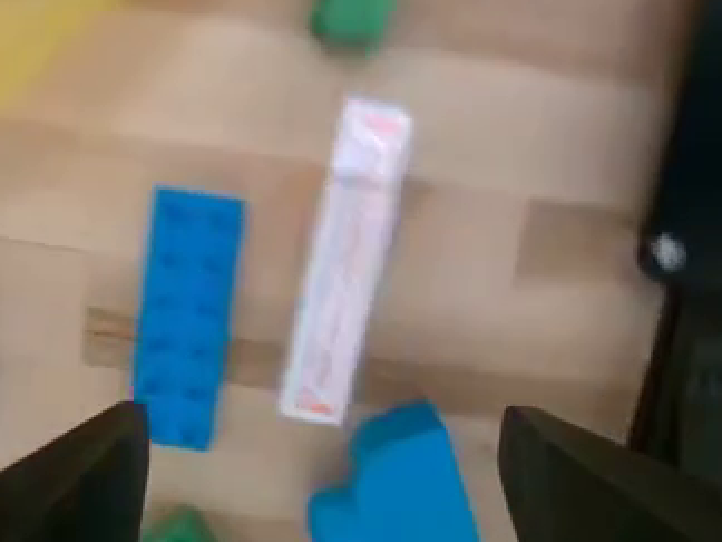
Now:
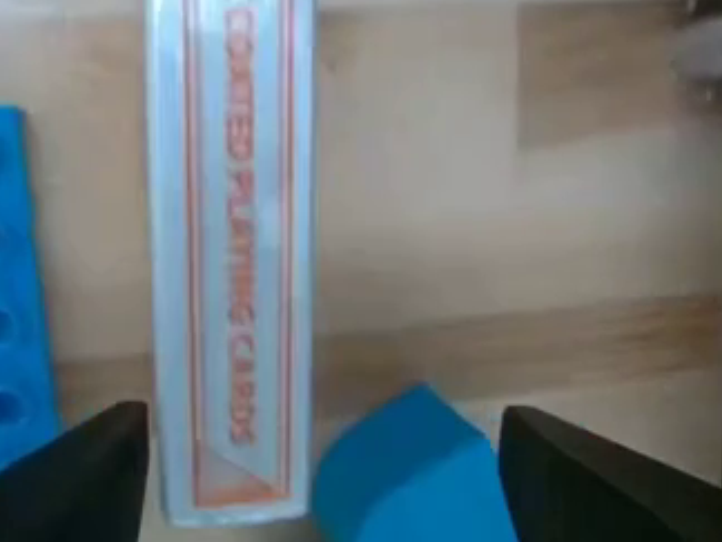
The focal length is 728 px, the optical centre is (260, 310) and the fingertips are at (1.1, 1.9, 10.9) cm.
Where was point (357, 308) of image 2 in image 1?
[396, 349]
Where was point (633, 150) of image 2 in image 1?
[586, 294]
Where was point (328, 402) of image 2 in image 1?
[369, 394]
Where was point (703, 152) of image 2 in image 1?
[630, 304]
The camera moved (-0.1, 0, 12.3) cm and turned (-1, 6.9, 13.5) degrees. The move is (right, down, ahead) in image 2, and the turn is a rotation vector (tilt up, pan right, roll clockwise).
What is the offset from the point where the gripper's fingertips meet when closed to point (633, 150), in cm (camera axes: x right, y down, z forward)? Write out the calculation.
Same point in image 1: (586, 294)
Lens distortion: small
Corrected for the turn = (586, 294) rotated by (1, -6.9, -13.5) degrees = (473, 220)
Shift in x = 473 - 633 = -160 px
Pixels from centre = 473 - 260 = 213 px
Depth = (focal length * move right - pixels from centre * move ahead) / shift = (728 * (-0.1) - 213 * 12.3) / (-160) = (-72.8 - 2619.9) / (-160) = -2692.7 / (-160) = 16.8 cm
Right of the camera = (x - centre x) * depth / focal length = (633 - 260) * 16.8 / 728 = 8.6 cm
Down from the camera = (y - centre y) * depth / focal length = (150 - 310) * 16.8 / 728 = -3.7 cm
From the fingertips = (right, down, depth) - fingertips = (8.6, -3.7, 16.8) - (1.1, 1.9, 10.9) = (7.5, -5.6, 5.9) cm
Would the fingertips close on that exact spot? no
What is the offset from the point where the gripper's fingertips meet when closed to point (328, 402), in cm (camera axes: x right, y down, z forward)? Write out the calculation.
Same point in image 1: (369, 394)
Lens distortion: small, but the point shifts too little to triangulate reliably
Depth by eye ≈ 16.7 cm
Right of the camera = (x - centre x) * depth / focal length = (328 - 260) * 16.7 / 728 = 1.6 cm
Down from the camera = (y - centre y) * depth / focal length = (402 - 310) * 16.7 / 728 = 2.1 cm
From the fingertips = (right, down, depth) - fingertips = (1.6, 2.1, 16.7) - (1.1, 1.9, 10.9) = (0.5, 0.2, 5.8) cm
Would the fingertips close on that exact spot? no
